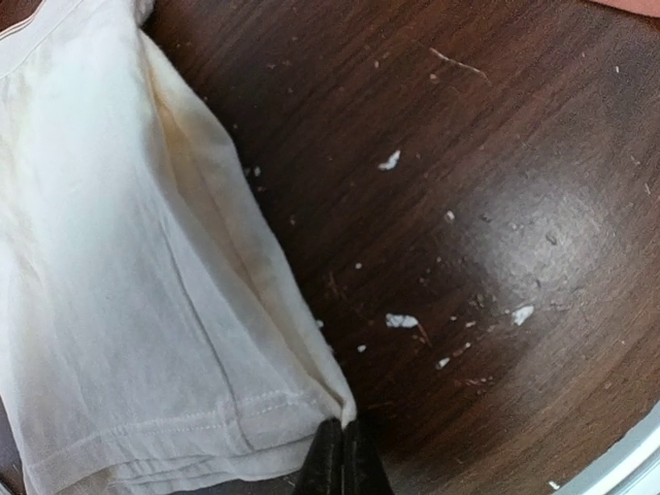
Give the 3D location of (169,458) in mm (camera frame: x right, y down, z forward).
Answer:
(-65, 77, 106)

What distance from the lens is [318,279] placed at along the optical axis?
0.301 feet

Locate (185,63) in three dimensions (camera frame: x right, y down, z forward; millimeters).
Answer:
(-49, -61, 91)

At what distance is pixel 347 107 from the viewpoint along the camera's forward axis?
8.5 cm

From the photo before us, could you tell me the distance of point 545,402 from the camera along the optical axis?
0.278 ft

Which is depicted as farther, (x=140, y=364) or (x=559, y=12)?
(x=140, y=364)

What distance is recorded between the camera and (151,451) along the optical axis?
0.107m

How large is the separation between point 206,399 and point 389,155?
91 mm

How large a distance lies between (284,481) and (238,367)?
4.8 cm

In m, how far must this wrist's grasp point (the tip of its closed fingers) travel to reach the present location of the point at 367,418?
0.009

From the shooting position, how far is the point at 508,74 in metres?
0.076

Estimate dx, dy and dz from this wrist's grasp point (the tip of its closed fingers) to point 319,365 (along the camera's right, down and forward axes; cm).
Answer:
(-0.7, -2.3, -0.2)

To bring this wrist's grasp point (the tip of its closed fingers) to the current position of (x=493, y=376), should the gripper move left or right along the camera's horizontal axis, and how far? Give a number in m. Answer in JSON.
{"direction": "right", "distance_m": 0.042}

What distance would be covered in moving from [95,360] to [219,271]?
0.072 metres

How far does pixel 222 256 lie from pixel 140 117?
4.9 cm

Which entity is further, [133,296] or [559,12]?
[133,296]

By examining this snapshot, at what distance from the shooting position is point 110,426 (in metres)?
0.109

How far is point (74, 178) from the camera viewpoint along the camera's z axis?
0.315ft

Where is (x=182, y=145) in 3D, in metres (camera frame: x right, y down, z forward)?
(-0.045, -0.032, 0.089)

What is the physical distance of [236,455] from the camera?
100mm

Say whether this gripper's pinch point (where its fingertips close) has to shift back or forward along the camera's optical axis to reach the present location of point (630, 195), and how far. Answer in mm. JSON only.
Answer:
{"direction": "back", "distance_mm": 20}

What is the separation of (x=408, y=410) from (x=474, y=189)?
6.4 centimetres

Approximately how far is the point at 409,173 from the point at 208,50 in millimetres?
72

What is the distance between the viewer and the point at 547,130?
76mm
